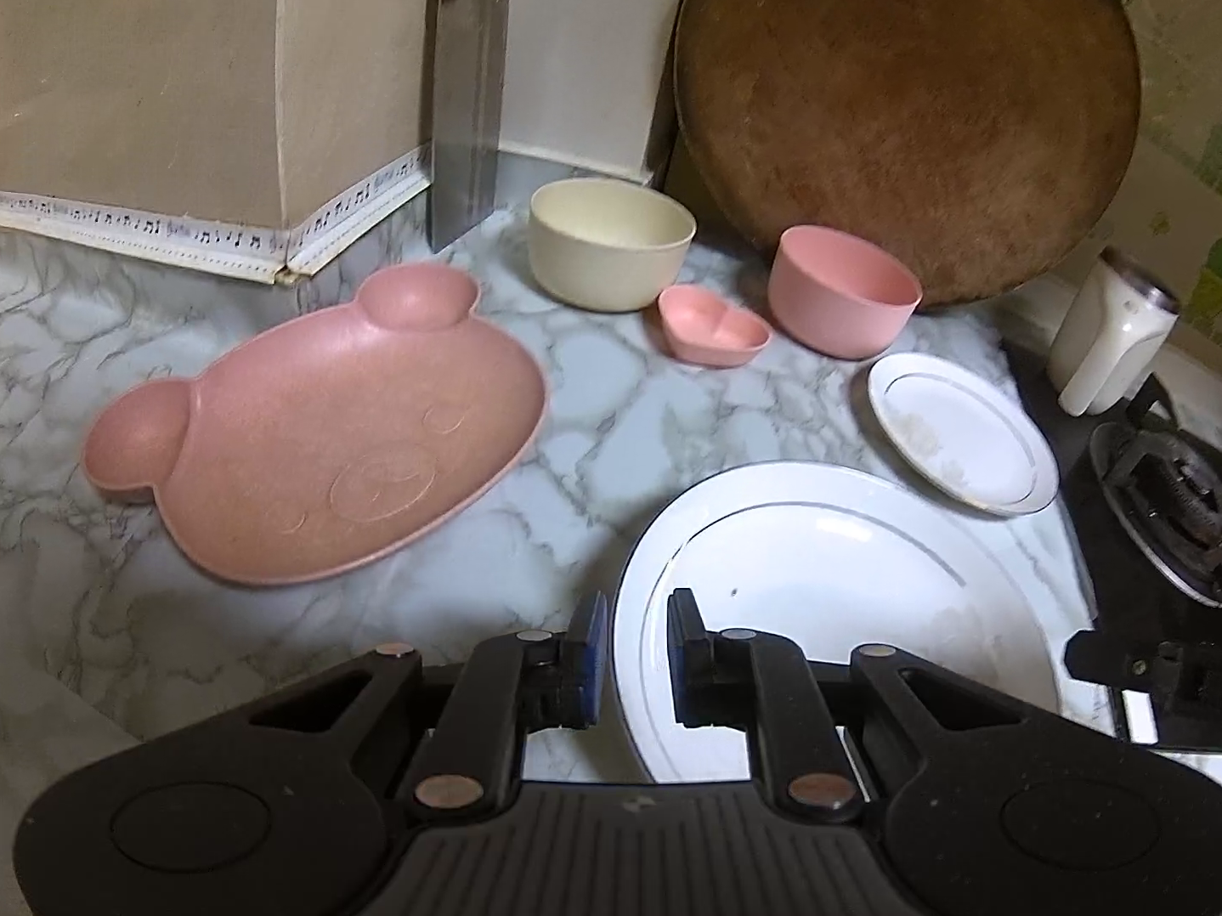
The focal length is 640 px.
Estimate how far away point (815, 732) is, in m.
0.07
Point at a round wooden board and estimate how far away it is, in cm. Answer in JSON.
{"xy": [908, 82], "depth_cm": 37.4}
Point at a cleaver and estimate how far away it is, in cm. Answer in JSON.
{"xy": [468, 125], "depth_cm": 40.8}
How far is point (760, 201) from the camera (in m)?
0.47
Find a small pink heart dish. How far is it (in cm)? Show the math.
Pixel: (712, 325)
Edge pixels: (656, 305), (754, 356)
Size in the image = sqrt((754 - 656)^2 + (356 - 305)^2) = 110 px
Real size ≈ 7.3 cm
Distance from the camera = focal length * real size / size in the image = 640 * 7.3 / 110 = 42.5 cm
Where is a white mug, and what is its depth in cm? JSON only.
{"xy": [1111, 333], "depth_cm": 39.0}
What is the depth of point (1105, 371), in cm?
40.2
